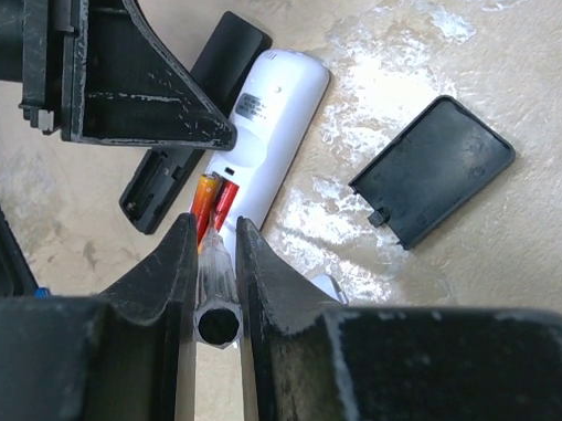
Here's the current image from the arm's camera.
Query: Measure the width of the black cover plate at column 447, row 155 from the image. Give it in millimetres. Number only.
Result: 39
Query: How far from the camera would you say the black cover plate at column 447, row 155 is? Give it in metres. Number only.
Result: 0.174
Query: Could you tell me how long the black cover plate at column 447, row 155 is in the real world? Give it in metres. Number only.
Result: 0.059
